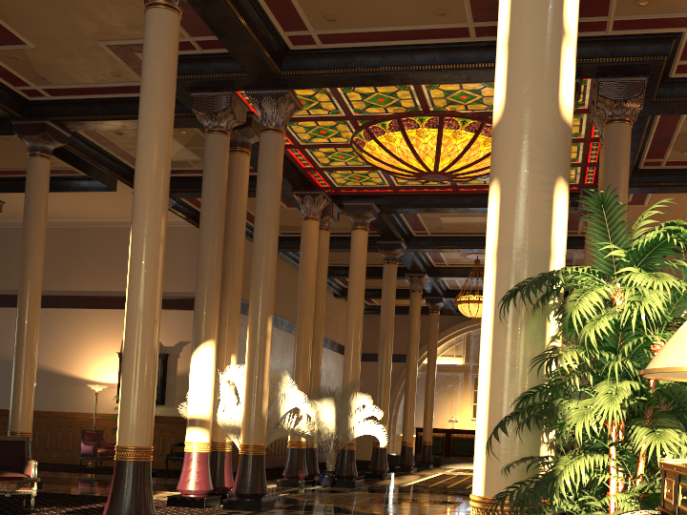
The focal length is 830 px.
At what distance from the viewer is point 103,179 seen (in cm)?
1754

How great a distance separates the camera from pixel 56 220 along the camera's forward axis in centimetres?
2259

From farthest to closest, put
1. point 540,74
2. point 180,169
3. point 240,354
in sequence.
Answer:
point 240,354
point 180,169
point 540,74

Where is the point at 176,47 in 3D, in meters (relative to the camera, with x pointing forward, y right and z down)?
(9.10, -1.71, -2.09)

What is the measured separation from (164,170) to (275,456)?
1621 cm

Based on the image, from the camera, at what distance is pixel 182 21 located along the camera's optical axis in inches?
443

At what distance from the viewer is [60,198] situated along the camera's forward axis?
20.5 meters

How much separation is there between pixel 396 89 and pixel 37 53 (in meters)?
5.03

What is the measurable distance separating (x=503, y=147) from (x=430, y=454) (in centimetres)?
2505

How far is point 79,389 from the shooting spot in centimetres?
2148

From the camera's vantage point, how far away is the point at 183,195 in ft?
58.9

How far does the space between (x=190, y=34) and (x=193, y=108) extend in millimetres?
1204

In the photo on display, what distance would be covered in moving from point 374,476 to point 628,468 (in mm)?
17336

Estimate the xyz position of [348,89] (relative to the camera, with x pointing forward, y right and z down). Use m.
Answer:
(12.86, 0.06, -2.42)

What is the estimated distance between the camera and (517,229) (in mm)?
3542

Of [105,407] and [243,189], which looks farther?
[105,407]

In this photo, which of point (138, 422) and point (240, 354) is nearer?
point (138, 422)

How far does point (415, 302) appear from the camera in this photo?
24637 mm

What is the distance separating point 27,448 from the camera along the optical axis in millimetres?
10643

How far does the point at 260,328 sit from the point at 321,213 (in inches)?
231

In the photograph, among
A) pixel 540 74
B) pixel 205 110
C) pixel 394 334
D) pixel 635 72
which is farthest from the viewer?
pixel 394 334

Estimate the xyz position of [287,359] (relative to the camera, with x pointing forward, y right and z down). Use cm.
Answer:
(2481, -163, 303)

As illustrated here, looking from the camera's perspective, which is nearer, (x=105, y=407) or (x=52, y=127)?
(x=52, y=127)
